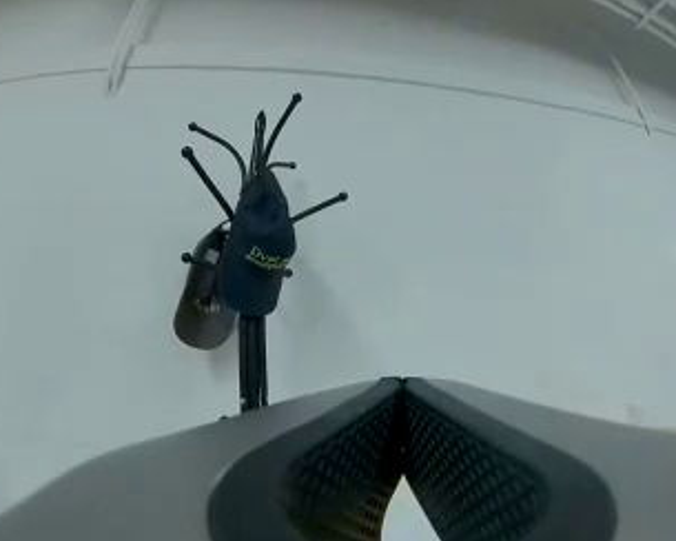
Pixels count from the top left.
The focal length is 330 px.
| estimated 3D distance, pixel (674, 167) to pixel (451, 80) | 4.7 ft. |
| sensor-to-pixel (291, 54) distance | 3.5 ft. |
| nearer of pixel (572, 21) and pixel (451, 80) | Pixel (451, 80). |
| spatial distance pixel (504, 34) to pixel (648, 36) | 6.8 ft. |
